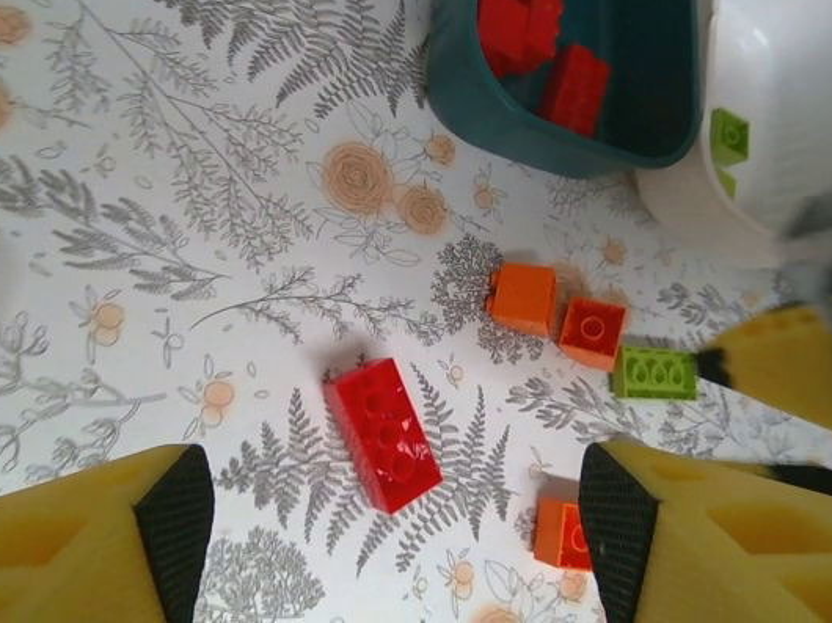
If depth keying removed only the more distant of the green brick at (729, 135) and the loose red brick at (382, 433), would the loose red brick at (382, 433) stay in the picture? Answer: yes
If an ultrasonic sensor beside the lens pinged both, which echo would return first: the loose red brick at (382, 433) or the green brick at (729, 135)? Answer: the loose red brick
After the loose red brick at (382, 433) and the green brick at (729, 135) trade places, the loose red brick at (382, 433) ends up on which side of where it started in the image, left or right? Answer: right
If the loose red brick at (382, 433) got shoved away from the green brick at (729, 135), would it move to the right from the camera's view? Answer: no
